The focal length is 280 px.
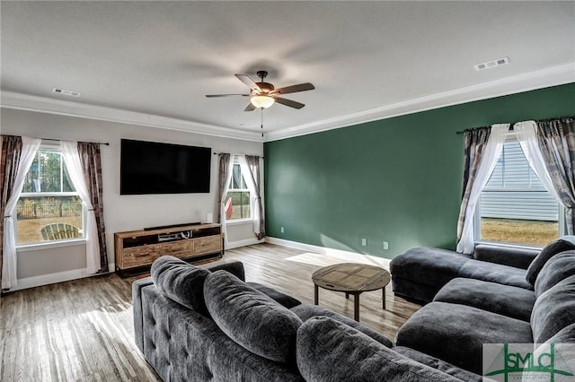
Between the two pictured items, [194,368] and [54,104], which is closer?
[194,368]

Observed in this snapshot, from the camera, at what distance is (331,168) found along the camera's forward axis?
5684mm

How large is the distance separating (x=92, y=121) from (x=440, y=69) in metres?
5.06

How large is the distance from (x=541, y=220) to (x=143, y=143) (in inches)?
238

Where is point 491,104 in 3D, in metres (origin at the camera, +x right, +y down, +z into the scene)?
(2.74, -1.16, 3.79)

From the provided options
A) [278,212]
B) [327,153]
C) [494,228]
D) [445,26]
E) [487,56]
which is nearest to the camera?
[445,26]

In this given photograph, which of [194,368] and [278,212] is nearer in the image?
[194,368]

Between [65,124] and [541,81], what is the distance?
21.3 ft

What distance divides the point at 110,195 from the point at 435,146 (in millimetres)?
5276

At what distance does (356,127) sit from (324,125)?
2.31ft

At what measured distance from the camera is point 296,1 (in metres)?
2.00

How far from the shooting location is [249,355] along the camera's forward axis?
1243 millimetres

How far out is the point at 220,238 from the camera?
565 centimetres

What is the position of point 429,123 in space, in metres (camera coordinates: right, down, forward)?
(2.18, -1.05, 4.37)

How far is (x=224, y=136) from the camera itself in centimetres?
624

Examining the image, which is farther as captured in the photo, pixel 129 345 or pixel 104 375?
pixel 129 345

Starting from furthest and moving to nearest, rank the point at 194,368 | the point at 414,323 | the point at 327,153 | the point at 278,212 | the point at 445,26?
the point at 278,212
the point at 327,153
the point at 445,26
the point at 414,323
the point at 194,368

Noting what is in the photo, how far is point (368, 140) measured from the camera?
5.10 meters

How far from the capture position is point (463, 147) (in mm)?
4020

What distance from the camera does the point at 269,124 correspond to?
5949 mm

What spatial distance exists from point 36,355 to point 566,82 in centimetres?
605

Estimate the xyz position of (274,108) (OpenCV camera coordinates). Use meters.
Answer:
(-0.22, -1.40, 4.81)

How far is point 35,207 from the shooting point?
4113mm
